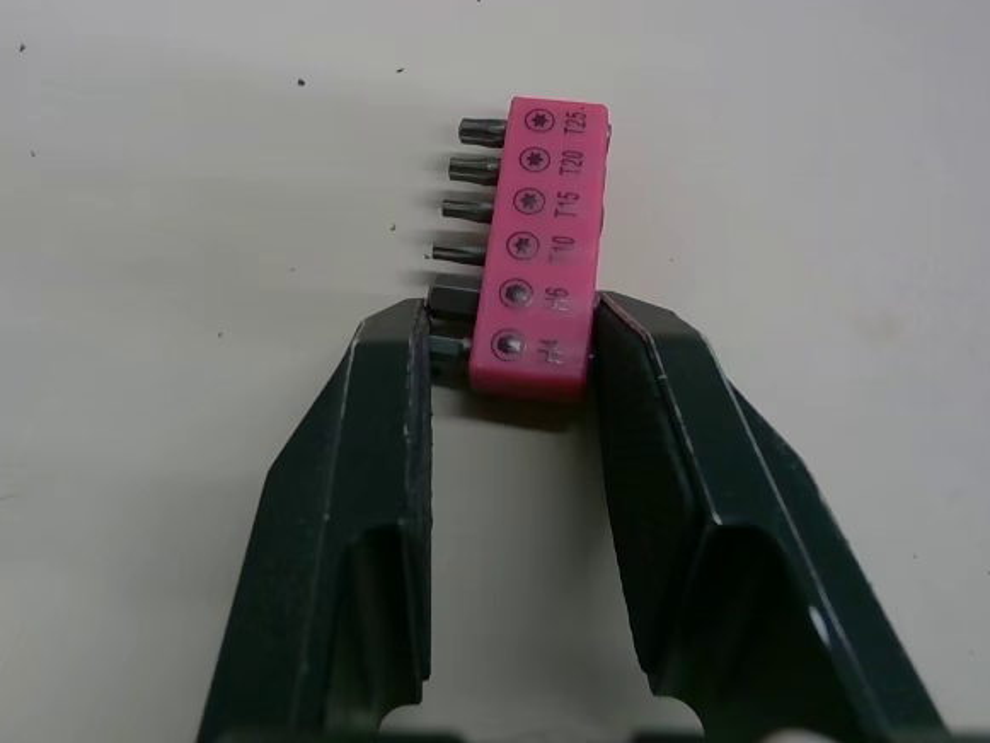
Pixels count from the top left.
- Determine the physical width of the pink bit holder at 544,239. Answer in inches. Use a full sentence.
- The pink bit holder at 544,239 is roughly 0.6 inches across.
- how far away is the pink bit holder at 544,239 from the camera in this shot
Answer in inches. Use a full sentence.
- In this image, the depth of the pink bit holder at 544,239 is roughly 3.7 inches.
